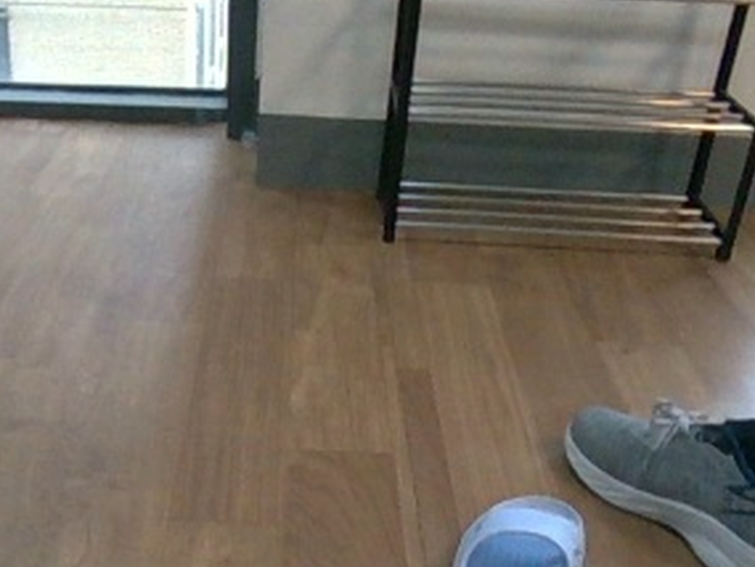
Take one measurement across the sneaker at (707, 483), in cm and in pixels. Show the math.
Real span ≈ 12.3 cm
Edge pixels: (676, 531), (751, 419)
Apparent span = √((751 − 676)² + (531 − 419)²) = 135 px
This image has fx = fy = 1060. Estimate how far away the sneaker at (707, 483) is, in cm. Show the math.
Distance from the camera = focal length × real span / apparent span = 1060 × 12.3 / 135 = 96.6 cm
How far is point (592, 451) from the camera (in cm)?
99.6
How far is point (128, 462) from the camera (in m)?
1.004
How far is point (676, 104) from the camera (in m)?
1.589
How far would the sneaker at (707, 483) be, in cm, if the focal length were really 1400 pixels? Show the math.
Distance from the camera = focal length × real span / apparent span = 1400 × 12.3 / 135 = 127.6 cm
